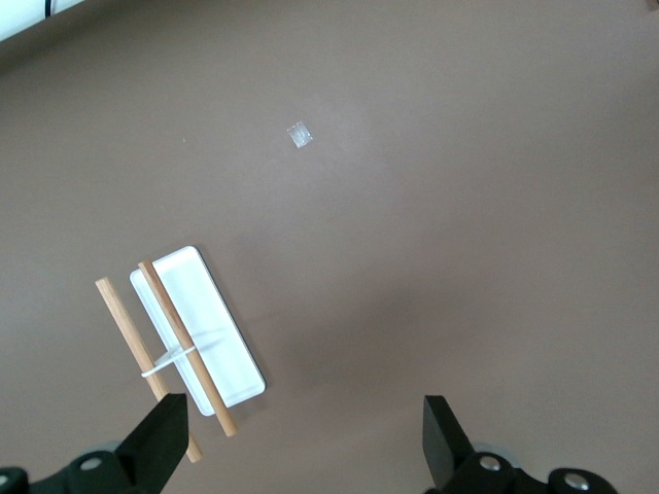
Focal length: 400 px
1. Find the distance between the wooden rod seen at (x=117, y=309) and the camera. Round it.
45 centimeters.
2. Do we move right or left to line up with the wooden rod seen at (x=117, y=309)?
Left.
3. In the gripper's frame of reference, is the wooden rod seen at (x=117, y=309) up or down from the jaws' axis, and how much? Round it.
Down: 3 centimeters.
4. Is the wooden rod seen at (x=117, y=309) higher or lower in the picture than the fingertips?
Higher.
